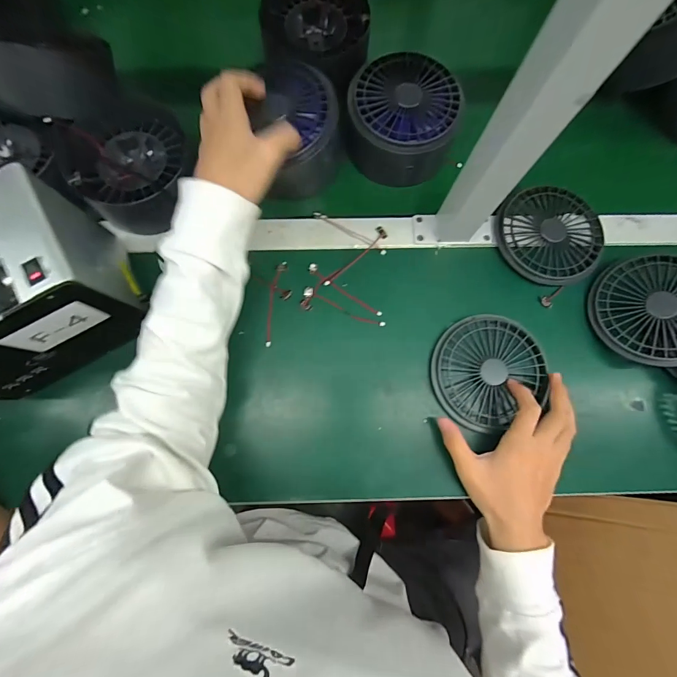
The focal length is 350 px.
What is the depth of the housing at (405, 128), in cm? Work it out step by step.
Opposite edges: (405, 52), (405, 187)
Actual size ≈ 17.4 cm
Apparent size = 187 − 52 = 135 px
Depth = focal length × actual size / apparent size = 350 × 17.4 / 135 = 45.1 cm
